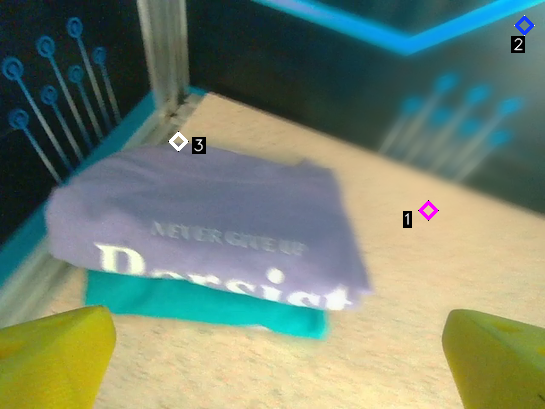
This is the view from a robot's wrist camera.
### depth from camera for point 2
Point 2 sits 30.4 cm from the camera.

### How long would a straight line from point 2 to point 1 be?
The real-world distance between point 2 and point 1 is approximately 21.3 cm.

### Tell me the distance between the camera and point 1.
The photo places point 1 at a depth of 42.3 cm.

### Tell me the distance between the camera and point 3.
The depth of point 3 is 41.5 cm.

